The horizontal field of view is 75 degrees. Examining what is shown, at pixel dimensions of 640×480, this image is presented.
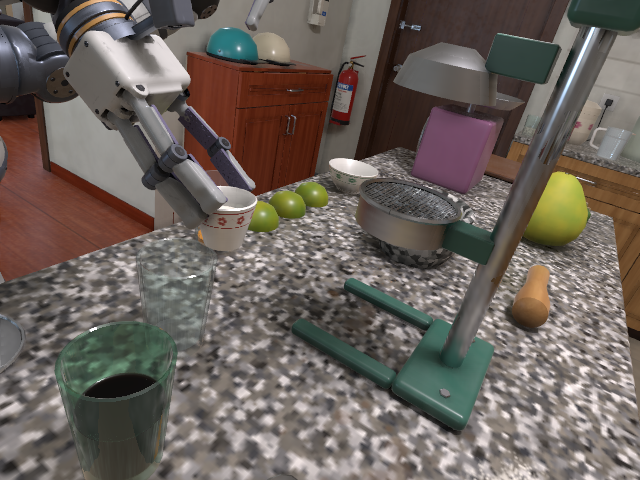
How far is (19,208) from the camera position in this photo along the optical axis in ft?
7.225

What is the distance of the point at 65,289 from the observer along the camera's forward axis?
1.578 feet

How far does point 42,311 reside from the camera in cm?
44.4

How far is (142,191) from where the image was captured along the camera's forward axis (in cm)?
221.4

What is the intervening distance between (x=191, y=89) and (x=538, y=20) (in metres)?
2.101

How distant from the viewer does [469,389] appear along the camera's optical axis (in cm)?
43.5

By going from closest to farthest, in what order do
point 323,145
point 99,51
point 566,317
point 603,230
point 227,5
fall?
point 99,51 → point 566,317 → point 603,230 → point 227,5 → point 323,145

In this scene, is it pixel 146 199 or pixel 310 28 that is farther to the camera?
pixel 310 28

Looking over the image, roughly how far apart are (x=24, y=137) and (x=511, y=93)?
11.391 ft

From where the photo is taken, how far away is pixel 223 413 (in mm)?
377

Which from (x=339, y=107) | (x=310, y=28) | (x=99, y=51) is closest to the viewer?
(x=99, y=51)

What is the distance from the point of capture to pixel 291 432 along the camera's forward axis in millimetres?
373

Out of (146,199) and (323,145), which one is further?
(323,145)

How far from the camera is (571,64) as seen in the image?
0.320 metres

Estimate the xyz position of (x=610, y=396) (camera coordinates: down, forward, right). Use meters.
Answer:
(0.188, 0.498, 0.349)

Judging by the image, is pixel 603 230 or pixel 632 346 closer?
pixel 603 230

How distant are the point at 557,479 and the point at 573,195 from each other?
0.605m

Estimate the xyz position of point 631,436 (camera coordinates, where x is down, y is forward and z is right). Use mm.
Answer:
(212, 447, 336)

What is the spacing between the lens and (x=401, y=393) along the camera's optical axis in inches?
16.73

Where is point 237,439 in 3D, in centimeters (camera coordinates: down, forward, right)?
(17.2, 35.7, -7.1)

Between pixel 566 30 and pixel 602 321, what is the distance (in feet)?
7.925

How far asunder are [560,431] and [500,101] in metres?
0.779

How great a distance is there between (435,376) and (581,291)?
44.4 cm
